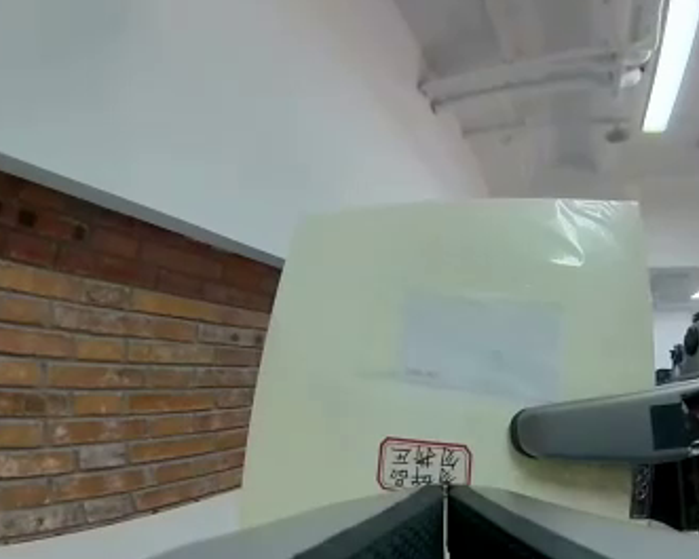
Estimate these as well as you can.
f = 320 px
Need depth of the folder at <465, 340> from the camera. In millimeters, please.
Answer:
149mm
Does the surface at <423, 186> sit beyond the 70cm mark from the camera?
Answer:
Yes
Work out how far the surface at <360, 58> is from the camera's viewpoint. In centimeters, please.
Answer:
134.0cm
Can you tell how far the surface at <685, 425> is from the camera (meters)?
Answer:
0.068m
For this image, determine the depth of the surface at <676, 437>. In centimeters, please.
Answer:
6.9cm
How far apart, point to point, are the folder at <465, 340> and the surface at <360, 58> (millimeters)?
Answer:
1568mm
